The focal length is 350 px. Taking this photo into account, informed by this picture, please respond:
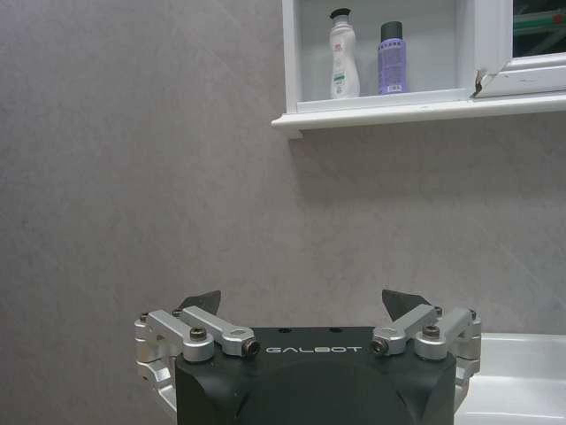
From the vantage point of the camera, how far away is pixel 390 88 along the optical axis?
1.814ft

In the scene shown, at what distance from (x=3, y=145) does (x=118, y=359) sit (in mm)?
568

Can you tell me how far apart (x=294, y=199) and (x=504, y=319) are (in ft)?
1.422

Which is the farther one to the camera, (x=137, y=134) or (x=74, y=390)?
(x=74, y=390)

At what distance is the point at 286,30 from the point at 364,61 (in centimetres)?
16.2

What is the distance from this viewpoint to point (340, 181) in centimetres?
65.6

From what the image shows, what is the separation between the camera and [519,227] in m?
0.597

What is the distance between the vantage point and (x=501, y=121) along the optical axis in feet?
1.936

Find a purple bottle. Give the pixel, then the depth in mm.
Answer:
(390, 59), 553 mm

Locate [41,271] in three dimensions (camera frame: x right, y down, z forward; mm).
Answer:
(-573, 128, 814)

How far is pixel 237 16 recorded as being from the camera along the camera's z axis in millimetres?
673

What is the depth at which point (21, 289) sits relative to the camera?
0.829 m

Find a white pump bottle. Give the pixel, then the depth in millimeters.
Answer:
[343, 53], 558 millimeters

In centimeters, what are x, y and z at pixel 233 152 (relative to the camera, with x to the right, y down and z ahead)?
(-10.2, -12.9, 69.6)

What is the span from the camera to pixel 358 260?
66.0 cm

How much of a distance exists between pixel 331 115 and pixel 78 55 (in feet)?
1.973

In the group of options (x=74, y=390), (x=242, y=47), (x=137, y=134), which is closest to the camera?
(x=242, y=47)

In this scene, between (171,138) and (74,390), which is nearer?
(171,138)

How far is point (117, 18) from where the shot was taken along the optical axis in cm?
72.7
